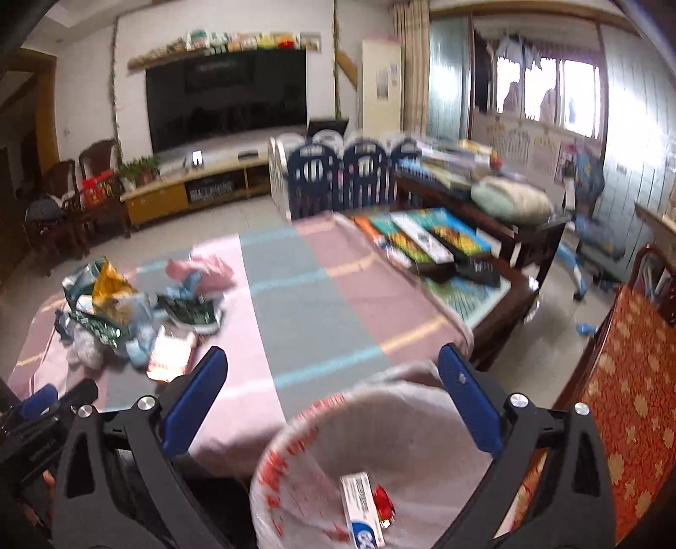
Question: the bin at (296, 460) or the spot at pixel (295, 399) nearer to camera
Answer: The bin at (296, 460).

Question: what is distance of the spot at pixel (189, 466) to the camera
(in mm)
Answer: 217 millimeters.

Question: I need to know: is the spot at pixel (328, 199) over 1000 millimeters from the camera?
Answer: Yes.

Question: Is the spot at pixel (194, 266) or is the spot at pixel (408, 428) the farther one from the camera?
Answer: The spot at pixel (194, 266).

